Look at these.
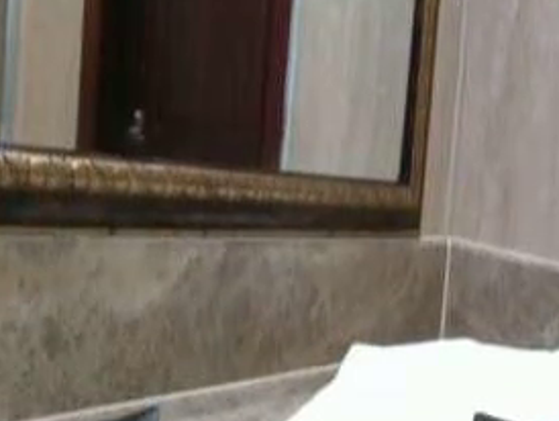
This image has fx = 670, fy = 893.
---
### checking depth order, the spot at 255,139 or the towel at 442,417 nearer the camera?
The towel at 442,417.

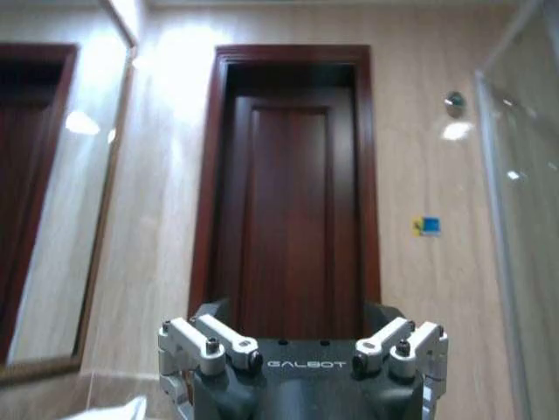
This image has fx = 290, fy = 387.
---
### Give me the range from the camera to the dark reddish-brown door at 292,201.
140 cm.

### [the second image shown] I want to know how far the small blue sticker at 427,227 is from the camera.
124 cm.

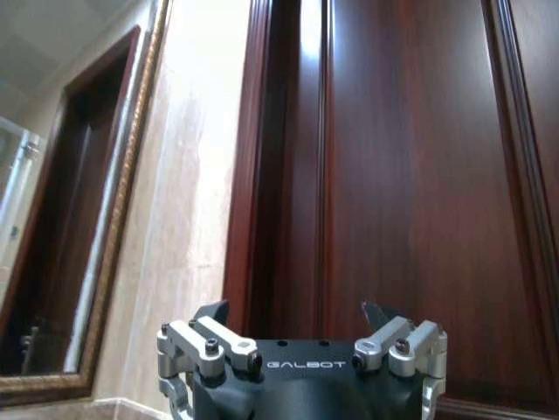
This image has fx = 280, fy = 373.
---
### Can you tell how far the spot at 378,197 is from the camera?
65 cm.

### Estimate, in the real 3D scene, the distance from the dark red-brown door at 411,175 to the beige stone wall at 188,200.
62 cm.

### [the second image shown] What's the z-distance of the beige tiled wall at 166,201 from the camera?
132 cm.

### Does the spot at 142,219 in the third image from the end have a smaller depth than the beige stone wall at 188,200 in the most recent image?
Yes.

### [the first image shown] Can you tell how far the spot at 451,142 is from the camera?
95 cm.

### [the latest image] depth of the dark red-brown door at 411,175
62 cm.

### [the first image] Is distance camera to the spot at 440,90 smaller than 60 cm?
No.

